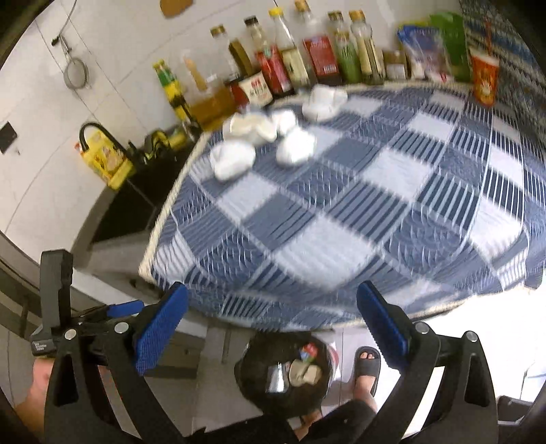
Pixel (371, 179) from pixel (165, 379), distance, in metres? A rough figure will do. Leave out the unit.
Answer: 1.17
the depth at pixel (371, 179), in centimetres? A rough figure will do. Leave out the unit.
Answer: 23
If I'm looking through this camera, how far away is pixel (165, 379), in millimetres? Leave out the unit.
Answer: 746
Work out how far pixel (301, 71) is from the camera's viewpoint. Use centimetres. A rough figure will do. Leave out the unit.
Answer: 39
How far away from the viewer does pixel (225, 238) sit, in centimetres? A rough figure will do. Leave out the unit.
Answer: 27
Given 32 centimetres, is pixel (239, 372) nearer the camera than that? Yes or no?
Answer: No.
